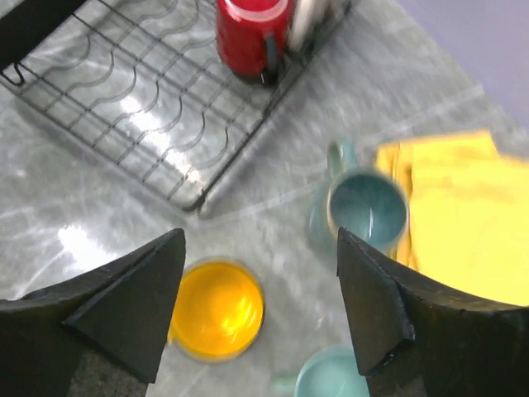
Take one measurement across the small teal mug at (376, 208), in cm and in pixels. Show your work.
Real span ≈ 9.8 cm
Endpoints: (318, 191), (408, 218)
Apparent span = √((408 - 318)² + (218 - 191)²) = 94 px
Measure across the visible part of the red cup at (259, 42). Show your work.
Real span ≈ 8.5 cm
Endpoints: (216, 42), (285, 42)
Apparent span = 285 - 216 = 69 px
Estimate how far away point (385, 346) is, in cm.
8.7
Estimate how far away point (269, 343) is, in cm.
37.1
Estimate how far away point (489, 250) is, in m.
0.405
